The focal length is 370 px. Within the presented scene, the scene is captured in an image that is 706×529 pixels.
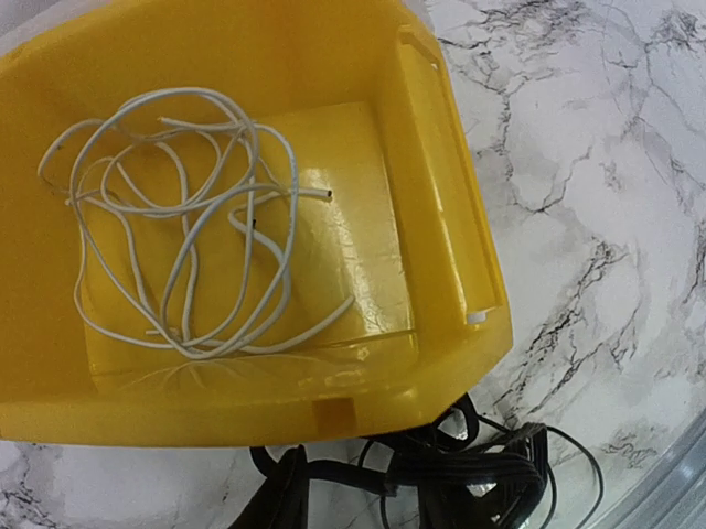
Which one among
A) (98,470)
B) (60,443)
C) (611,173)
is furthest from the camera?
(611,173)

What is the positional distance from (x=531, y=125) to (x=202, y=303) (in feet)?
0.544

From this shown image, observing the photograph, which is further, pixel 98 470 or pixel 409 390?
pixel 98 470

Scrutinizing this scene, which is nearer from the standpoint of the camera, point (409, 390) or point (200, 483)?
point (409, 390)

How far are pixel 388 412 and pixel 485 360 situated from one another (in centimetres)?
3.8

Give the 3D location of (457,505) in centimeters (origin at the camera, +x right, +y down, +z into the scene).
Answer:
(1.9, 4.7, 6.3)

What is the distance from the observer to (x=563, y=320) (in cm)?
14.4

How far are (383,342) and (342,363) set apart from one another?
0.018 m

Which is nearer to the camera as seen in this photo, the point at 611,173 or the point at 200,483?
the point at 200,483

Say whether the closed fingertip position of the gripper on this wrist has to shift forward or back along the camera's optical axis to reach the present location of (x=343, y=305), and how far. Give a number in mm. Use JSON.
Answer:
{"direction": "forward", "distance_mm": 42}

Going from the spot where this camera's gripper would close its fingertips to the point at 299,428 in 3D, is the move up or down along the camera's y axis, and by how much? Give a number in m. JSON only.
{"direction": "up", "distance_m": 0.026}

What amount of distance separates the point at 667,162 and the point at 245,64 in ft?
0.728

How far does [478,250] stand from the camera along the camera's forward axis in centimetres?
10.9

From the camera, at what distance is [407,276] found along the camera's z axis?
0.455 feet

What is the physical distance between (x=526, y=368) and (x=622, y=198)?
0.100m

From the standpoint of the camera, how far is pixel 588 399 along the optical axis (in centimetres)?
14.0

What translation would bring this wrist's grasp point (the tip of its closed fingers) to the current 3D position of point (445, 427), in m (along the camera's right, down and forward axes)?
(0.033, 0.009, 0.044)

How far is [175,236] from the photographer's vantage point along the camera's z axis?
0.455ft

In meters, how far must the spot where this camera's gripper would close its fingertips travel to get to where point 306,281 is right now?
0.070

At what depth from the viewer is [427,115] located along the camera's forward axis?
10.5 cm

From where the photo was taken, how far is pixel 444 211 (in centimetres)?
10.2

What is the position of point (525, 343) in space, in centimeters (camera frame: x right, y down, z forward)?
(6.9, 3.0, 14.3)

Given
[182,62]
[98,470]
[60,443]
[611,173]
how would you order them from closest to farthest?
[60,443] < [182,62] < [98,470] < [611,173]

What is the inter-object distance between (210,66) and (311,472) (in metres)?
0.150

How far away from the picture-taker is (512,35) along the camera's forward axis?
0.162 meters

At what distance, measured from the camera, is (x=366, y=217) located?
0.142 metres

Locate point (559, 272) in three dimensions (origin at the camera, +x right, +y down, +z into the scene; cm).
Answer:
(8.7, 0.0, 14.7)
